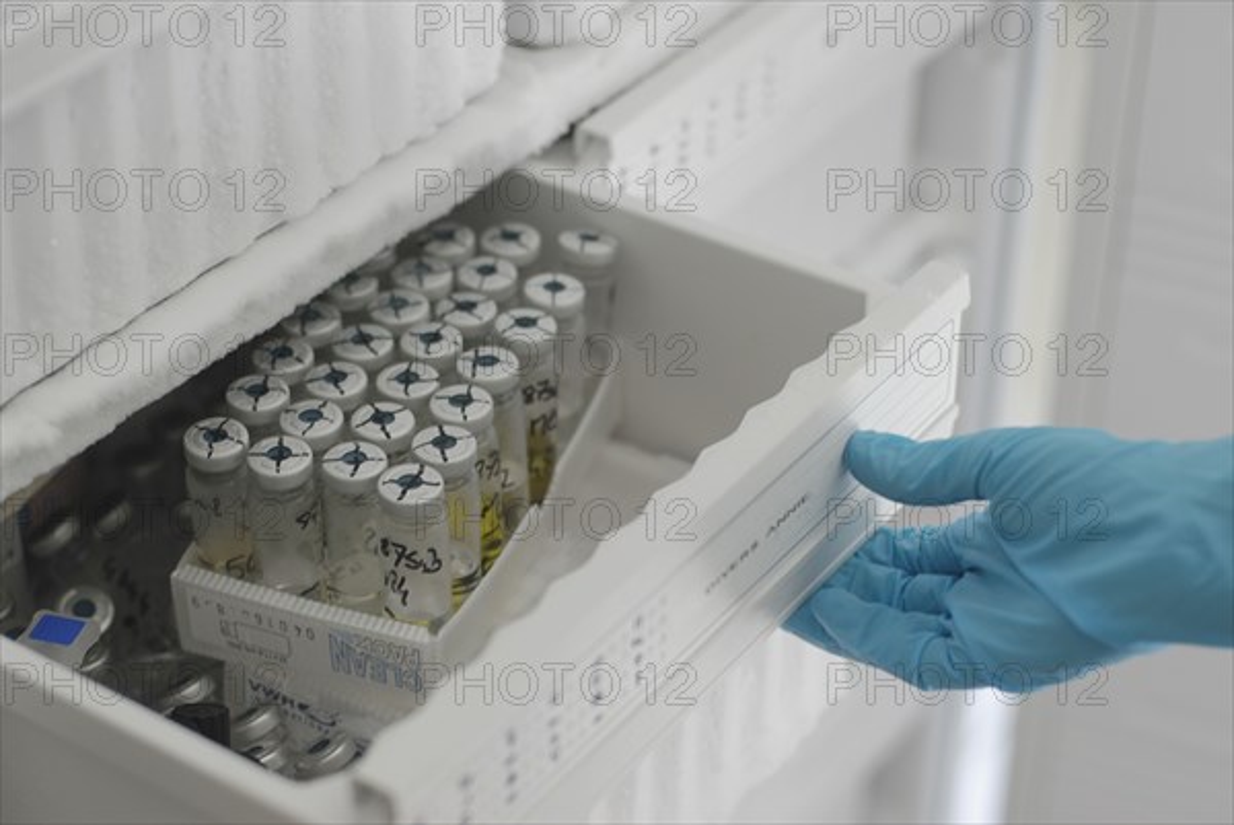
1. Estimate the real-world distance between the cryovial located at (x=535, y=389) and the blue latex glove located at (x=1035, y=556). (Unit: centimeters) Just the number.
21.4
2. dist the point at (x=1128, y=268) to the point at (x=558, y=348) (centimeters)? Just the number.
42.2
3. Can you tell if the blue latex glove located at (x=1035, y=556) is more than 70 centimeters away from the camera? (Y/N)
Y
